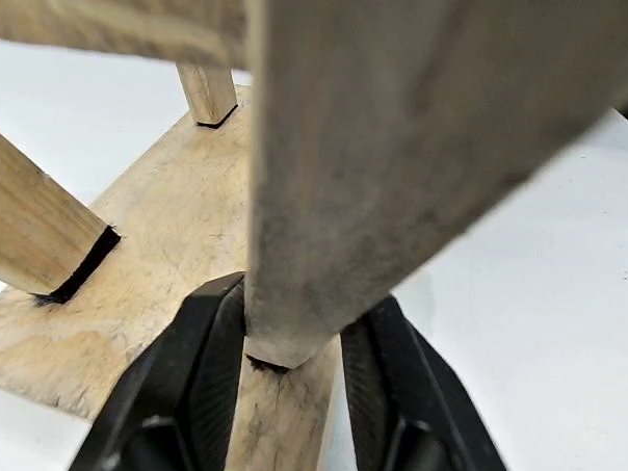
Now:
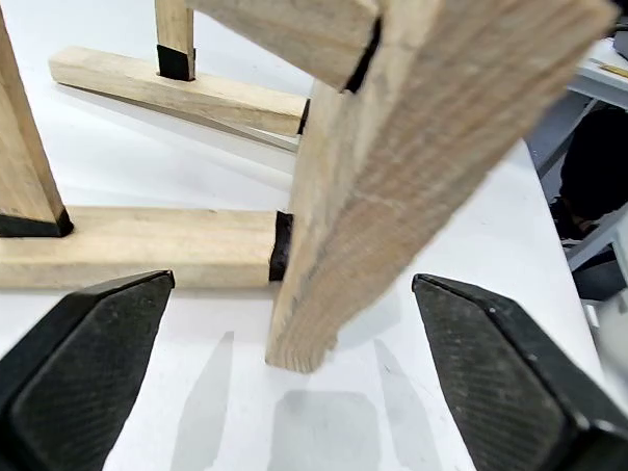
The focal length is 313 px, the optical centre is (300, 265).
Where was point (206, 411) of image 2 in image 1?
out of view
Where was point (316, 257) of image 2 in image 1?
moved
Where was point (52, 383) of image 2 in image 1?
on the gripper
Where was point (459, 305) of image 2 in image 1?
on the gripper
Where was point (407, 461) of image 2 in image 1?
out of view
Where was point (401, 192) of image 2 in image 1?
moved
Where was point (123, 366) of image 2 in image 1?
on the gripper
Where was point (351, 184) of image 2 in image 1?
moved
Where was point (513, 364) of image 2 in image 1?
on the gripper
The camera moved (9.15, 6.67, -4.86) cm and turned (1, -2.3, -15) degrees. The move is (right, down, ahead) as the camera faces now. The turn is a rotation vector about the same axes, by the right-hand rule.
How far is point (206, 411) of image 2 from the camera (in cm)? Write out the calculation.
Match in image 1: out of view, so can't triangulate
Depth by eye ~ 12.6 cm
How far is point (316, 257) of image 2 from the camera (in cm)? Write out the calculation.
Match in image 1: it moved, so can't triangulate
Depth by eye ~ 8.4 cm
